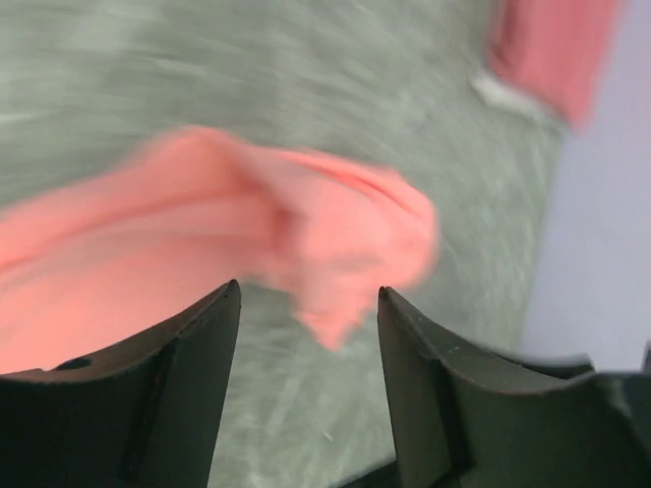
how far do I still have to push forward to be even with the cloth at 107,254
7.6 centimetres along the approach axis.
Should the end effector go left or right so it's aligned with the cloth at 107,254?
Easy: left.
